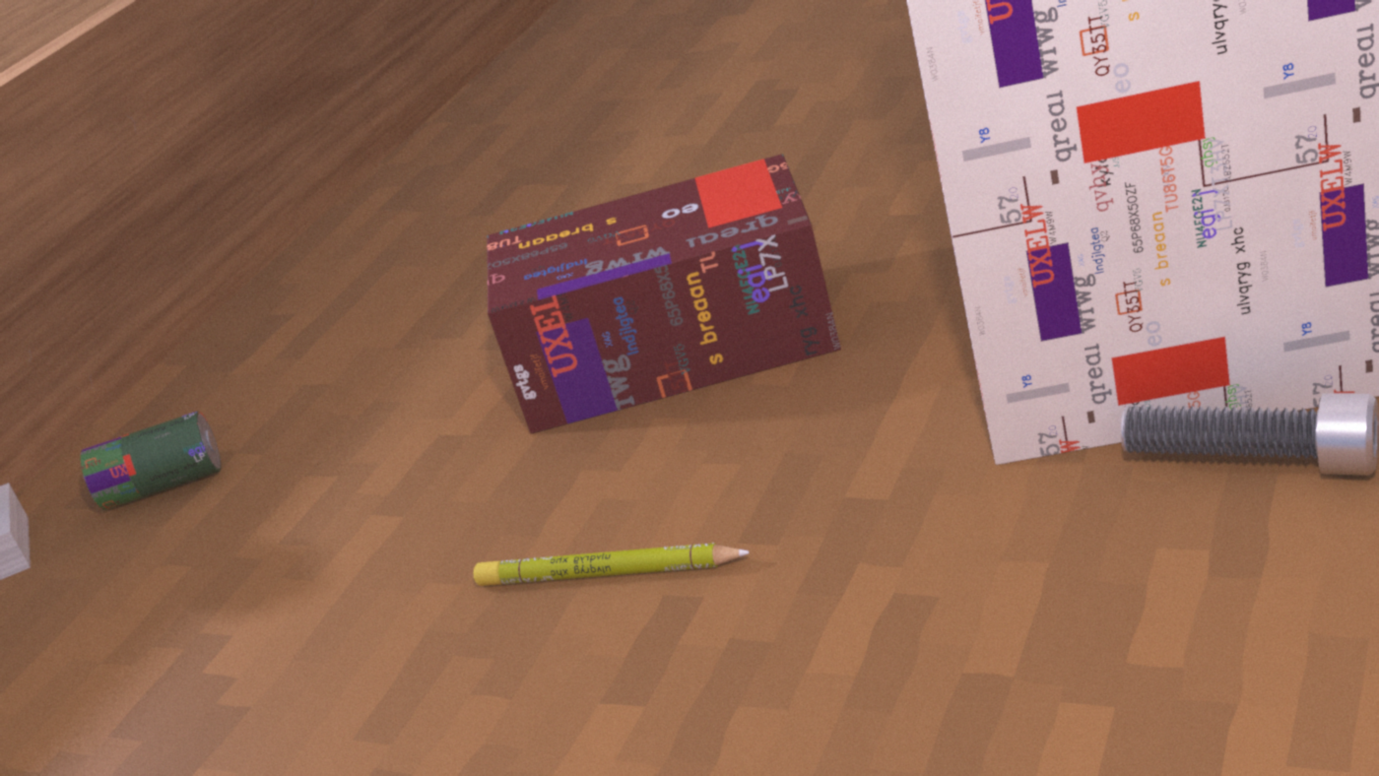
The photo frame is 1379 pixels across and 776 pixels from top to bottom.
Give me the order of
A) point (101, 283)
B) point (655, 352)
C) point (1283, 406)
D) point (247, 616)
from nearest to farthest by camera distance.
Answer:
1. point (1283, 406)
2. point (247, 616)
3. point (655, 352)
4. point (101, 283)

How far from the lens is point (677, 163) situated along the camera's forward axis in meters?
1.062

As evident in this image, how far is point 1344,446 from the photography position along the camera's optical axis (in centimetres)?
63.4

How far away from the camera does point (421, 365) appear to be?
3.011ft

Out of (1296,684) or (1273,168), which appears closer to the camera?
(1296,684)

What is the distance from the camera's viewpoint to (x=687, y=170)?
1050 millimetres

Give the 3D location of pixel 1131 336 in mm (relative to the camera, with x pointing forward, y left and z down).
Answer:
(677, -176, -21)

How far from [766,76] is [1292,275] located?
54.9 cm

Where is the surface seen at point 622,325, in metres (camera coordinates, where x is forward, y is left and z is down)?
(0.803, 0.032, -0.030)

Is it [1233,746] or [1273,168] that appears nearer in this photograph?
[1233,746]

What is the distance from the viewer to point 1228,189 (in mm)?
641

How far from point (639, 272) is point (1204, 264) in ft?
0.849

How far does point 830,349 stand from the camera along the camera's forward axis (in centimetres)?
82.1

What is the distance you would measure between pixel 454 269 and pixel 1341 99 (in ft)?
1.789

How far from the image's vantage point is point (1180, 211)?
0.647 metres

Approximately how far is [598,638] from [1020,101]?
26.6cm

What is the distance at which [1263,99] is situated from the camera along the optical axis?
2.041ft
